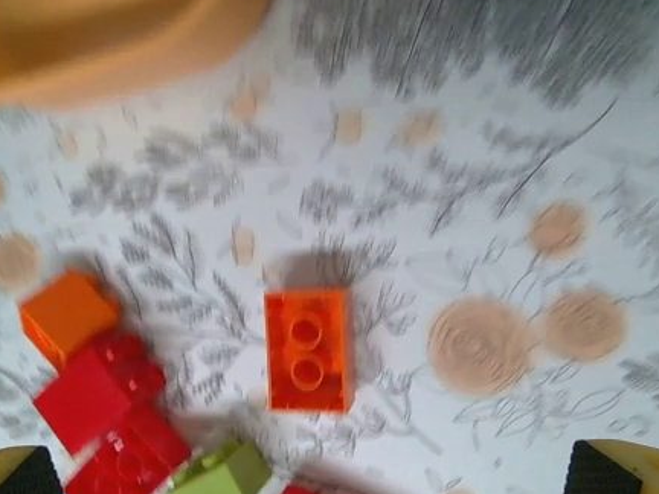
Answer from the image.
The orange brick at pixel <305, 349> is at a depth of 0.237 m.
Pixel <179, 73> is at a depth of 0.251 m.
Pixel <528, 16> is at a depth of 0.236 m.
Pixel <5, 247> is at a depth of 0.285 m.
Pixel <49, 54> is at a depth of 0.274 m.
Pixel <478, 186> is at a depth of 0.241 m.
